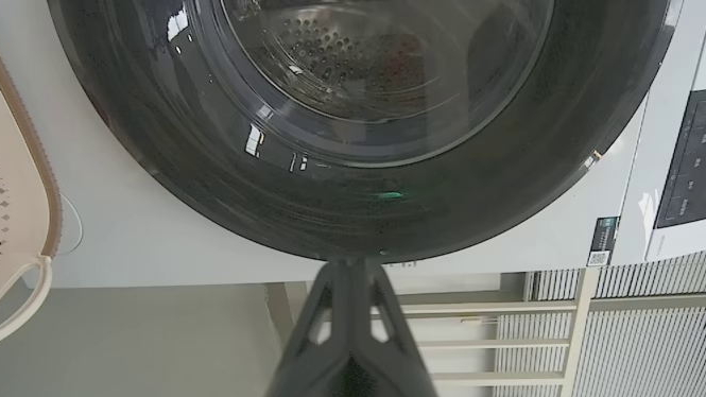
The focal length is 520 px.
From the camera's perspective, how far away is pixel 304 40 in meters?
0.483

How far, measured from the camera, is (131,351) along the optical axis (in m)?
0.899

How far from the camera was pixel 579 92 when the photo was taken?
0.430 m

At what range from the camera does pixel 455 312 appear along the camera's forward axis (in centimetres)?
200.8

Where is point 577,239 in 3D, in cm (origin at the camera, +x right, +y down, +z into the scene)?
(24.2, 4.5, 54.8)

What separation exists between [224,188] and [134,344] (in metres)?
0.558

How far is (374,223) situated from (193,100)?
20.1 centimetres

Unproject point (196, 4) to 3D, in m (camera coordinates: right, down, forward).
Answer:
(-0.137, -0.170, 0.467)

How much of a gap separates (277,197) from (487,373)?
1831mm

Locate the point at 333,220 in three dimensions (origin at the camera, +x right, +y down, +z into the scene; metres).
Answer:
(-0.018, 0.023, 0.512)

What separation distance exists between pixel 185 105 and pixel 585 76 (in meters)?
0.341

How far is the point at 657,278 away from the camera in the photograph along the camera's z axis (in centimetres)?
175.7

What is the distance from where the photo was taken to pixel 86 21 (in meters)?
0.423

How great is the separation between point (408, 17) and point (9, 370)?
2.034ft

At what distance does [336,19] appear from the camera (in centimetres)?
47.2

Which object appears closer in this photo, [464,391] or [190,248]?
[190,248]

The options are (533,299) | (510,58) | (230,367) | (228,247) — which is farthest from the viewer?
(533,299)

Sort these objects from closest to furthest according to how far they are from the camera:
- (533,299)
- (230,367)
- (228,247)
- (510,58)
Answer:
(510,58) < (228,247) < (230,367) < (533,299)

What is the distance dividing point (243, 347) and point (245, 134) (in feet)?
3.576

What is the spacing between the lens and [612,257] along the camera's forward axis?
0.559 metres

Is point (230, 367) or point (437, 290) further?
point (437, 290)

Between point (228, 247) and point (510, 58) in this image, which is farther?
point (228, 247)

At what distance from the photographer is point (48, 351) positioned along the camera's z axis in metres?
0.696
